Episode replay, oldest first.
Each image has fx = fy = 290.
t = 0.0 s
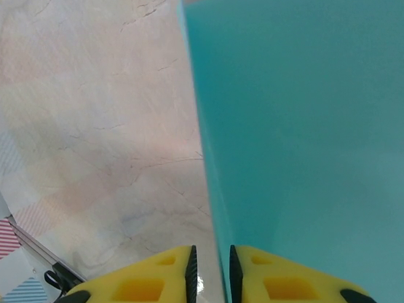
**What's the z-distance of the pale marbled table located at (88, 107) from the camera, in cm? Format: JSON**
{"answer_cm": 21.6}

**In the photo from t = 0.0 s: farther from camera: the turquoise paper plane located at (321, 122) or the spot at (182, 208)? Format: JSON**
{"answer": "spot at (182, 208)"}

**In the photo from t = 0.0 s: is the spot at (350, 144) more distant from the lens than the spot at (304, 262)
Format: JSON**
{"answer": false}

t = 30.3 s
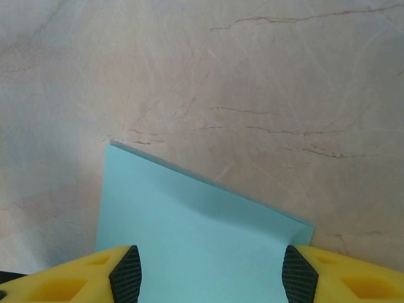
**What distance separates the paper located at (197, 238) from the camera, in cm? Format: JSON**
{"answer_cm": 11.4}

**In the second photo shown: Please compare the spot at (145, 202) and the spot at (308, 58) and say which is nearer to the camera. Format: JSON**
{"answer": "spot at (308, 58)"}

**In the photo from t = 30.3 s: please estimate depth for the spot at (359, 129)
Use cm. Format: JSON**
{"answer_cm": 7.3}

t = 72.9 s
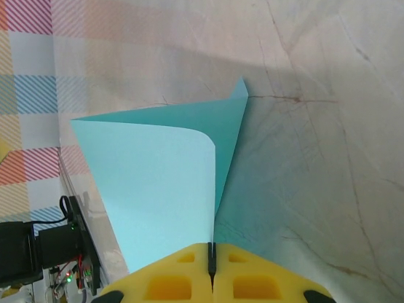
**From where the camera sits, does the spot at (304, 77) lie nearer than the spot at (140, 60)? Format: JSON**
{"answer": true}

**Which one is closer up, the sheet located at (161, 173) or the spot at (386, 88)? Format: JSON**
{"answer": "spot at (386, 88)"}

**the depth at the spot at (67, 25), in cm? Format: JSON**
{"answer_cm": 42.3}

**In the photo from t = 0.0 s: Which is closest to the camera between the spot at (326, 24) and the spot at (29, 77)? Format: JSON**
{"answer": "spot at (326, 24)"}

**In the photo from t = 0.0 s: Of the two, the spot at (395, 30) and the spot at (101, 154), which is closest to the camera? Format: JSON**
{"answer": "spot at (395, 30)"}

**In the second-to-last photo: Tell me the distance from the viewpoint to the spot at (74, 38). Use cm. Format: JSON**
{"answer_cm": 13.4}

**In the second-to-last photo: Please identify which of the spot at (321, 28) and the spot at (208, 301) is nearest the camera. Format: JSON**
{"answer": "spot at (321, 28)"}

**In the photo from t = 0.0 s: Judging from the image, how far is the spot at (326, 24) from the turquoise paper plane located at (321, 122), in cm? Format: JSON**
{"answer_cm": 3.5}

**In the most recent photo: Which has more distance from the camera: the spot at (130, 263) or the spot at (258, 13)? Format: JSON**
{"answer": "spot at (130, 263)"}

